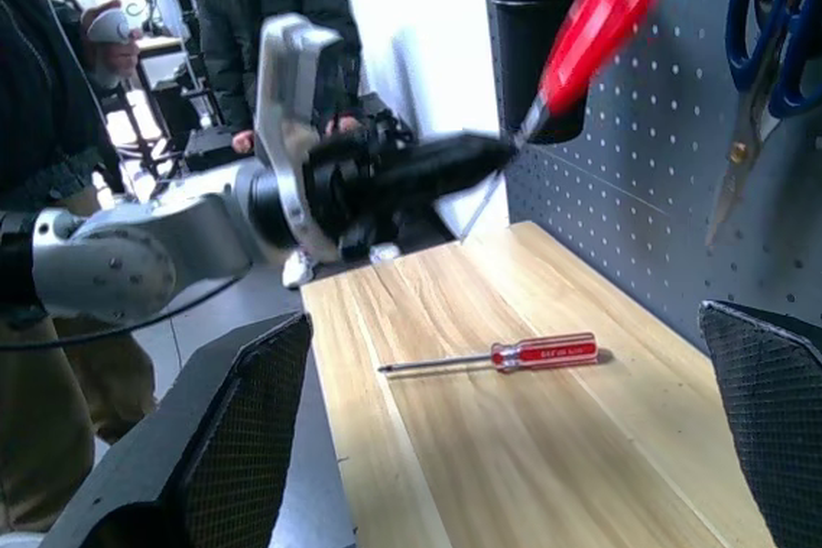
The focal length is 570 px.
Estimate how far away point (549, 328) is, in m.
0.512
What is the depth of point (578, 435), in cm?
39.6
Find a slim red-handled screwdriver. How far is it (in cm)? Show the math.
Pixel: (556, 350)
Opposite edges: (379, 370), (597, 347)
Span in pixels = sqrt((597 - 379)**2 + (370 - 347)**2) = 219 px
Real span ~ 18.3 cm
Distance from the camera = focal length * real span / span in pixels = 570 * 18.3 / 219 = 47.6 cm
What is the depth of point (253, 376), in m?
0.075
